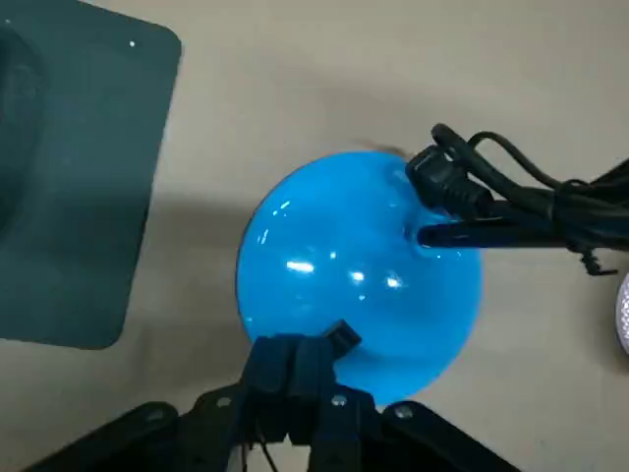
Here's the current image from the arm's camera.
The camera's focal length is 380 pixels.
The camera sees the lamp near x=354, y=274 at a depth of 20 centimetres.
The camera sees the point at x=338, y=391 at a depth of 10 centimetres.
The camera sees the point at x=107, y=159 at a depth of 18 centimetres.
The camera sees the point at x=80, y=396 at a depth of 18 centimetres.
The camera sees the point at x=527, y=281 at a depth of 24 centimetres.
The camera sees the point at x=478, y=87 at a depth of 23 centimetres.
